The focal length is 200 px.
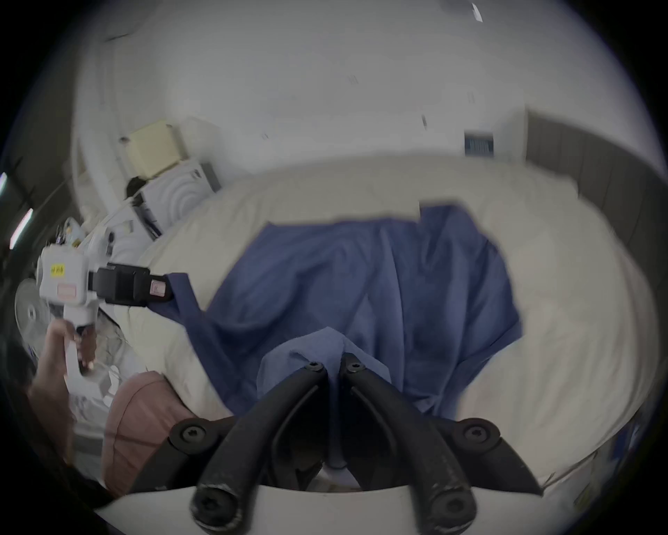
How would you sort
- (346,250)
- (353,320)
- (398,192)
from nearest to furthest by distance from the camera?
(353,320), (346,250), (398,192)

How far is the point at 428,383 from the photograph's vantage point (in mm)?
163

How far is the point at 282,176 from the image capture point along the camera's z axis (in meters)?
0.91

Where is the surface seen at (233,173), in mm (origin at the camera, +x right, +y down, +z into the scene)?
(-799, -749, 1339)

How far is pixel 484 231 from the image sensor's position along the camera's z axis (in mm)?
302

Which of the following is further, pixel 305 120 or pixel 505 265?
pixel 305 120

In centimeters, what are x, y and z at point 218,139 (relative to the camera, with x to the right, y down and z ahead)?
(-88.5, -98.1, 114.3)

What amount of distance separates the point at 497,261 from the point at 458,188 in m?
0.31

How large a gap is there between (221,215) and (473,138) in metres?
1.29

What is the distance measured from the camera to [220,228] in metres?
0.61

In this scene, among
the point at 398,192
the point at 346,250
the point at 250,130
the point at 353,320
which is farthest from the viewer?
the point at 250,130

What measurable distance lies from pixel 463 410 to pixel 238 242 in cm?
57.1

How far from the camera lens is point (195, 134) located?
1.13 metres

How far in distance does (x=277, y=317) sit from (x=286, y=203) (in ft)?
1.42

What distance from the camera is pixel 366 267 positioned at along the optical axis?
11.20 inches

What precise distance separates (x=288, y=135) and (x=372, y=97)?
554 millimetres

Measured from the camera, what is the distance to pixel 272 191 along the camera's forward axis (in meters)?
0.75

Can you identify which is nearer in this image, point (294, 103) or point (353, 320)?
point (353, 320)

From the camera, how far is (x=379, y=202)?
46.6 centimetres

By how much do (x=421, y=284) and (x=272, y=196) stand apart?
0.63 metres

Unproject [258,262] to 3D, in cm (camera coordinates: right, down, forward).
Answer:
(-14.9, -1.0, 37.3)

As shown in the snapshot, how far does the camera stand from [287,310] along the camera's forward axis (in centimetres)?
27.8

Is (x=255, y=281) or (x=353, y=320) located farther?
(x=255, y=281)
